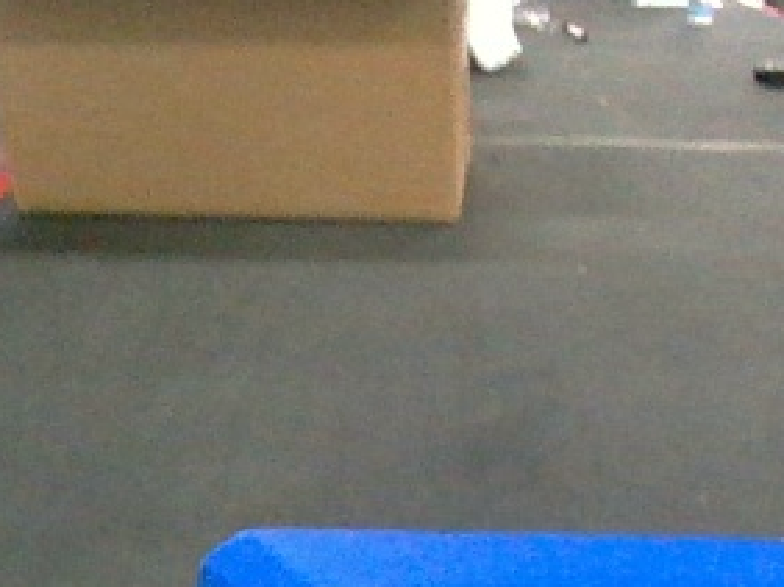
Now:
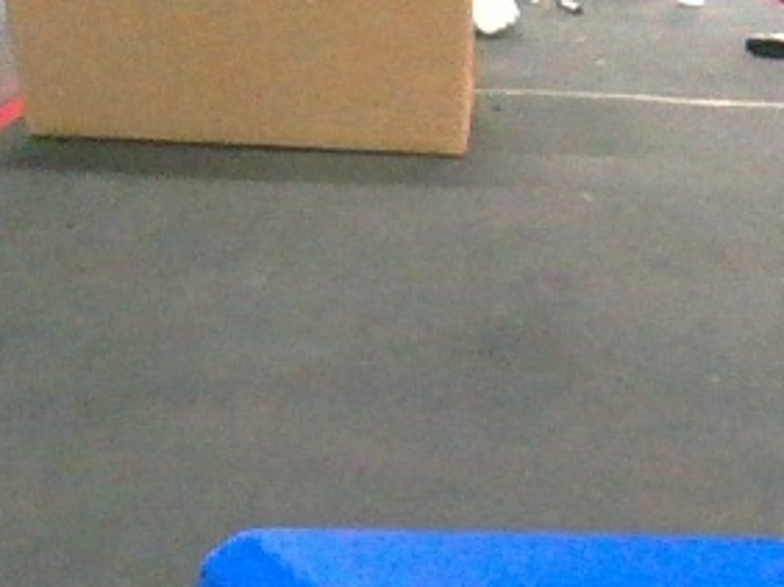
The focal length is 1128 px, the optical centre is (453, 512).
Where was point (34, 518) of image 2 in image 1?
out of view
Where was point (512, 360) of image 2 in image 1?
[497, 476]
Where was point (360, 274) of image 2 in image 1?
[344, 372]
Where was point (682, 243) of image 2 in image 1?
[679, 322]
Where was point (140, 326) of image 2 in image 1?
[116, 445]
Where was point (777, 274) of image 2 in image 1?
[776, 357]
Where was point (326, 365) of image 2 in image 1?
[304, 489]
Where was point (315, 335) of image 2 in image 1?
[295, 451]
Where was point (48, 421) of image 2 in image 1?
[15, 567]
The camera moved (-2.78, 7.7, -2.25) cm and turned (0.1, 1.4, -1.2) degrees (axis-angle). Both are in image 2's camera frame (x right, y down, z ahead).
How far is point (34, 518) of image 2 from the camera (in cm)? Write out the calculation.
Same point in image 1: out of view, so can't triangulate
Depth ≈ 53.9 cm
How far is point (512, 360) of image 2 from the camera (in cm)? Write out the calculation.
Same point in image 1: (497, 476)
Lens distortion: small
Without the rotation = (497, 476) rotated by (-0.1, -1.4, 1.2) degrees = (470, 479)
Parallax in y = 479 − 360 = 119 px
Pixels from centre = 479 − 512 = -33 px
Depth = (focal length × move down − pixels from centre × move ahead) ÷ parallax = (1128 × 7.7 − (-33) × (-2.25)) ÷ 119 = (8685.6 − 74.25) ÷ 119 = 8611.35 ÷ 119 = 72.4 cm
